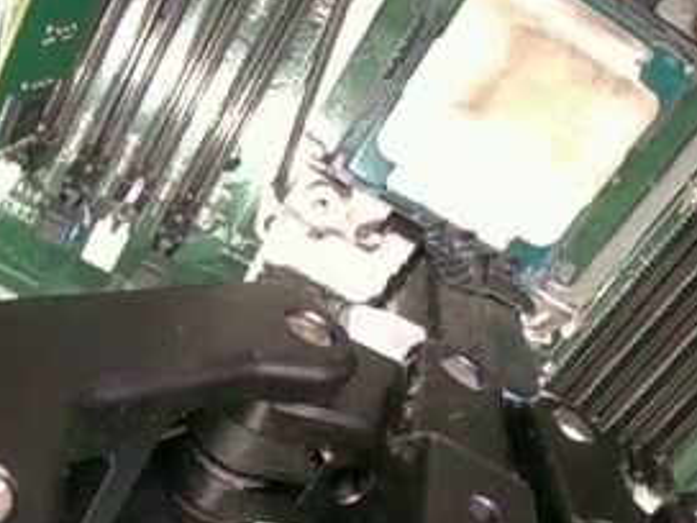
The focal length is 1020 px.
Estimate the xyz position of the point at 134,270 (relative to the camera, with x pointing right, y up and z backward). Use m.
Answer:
(-0.047, -0.002, -0.226)

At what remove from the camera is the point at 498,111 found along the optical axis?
194 mm

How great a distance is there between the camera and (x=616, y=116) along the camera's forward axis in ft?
0.634

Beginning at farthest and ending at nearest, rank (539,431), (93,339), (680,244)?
(680,244), (539,431), (93,339)

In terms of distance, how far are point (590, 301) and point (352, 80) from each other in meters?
0.070

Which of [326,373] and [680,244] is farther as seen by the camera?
[680,244]

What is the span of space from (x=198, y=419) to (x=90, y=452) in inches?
0.76

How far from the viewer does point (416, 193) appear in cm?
20.5

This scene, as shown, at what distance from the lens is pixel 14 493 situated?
7.1 centimetres

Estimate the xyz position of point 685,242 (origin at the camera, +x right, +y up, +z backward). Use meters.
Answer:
(0.069, 0.004, -0.209)

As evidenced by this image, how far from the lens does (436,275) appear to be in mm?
154

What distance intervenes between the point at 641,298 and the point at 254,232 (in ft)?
0.276

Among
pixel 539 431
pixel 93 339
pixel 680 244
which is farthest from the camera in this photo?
pixel 680 244

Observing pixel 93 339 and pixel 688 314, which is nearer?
pixel 93 339

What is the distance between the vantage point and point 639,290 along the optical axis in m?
0.216

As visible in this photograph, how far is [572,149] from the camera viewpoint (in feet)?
0.644

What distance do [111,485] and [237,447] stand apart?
0.049 feet

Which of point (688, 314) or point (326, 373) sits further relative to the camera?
point (688, 314)

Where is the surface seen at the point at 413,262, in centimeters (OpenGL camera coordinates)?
(1.1, 0.0, -16.6)

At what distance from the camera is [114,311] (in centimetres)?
9.9

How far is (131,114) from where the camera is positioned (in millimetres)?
206

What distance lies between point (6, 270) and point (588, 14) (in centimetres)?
13.5
